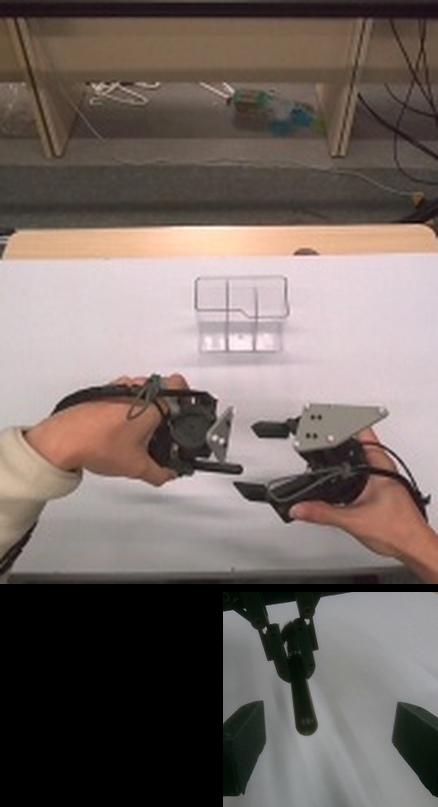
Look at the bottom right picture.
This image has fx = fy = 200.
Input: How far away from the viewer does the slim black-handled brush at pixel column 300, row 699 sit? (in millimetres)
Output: 113 mm
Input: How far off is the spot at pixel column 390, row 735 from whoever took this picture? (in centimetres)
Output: 19.5 cm
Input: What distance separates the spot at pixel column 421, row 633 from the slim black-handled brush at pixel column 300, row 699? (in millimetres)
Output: 306 mm
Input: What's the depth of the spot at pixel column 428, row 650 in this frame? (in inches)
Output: 12.0 in
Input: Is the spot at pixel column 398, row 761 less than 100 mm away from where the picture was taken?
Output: no
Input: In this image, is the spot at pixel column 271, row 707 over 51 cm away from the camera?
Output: no
